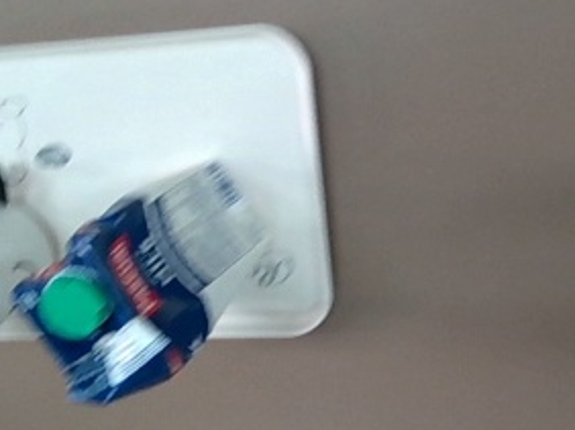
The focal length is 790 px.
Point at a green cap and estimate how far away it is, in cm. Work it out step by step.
Location: (76, 306)
Opposite edges: (48, 283), (95, 329)
Span in pixels = √((95 - 48)² + (329 - 283)²) = 66 px
Actual span ≈ 3.3 cm
Distance = focal length × actual span / span in pixels = 790 × 3.3 / 66 = 39.5 cm
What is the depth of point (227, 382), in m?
0.617
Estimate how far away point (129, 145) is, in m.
0.565
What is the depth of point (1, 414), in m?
0.667
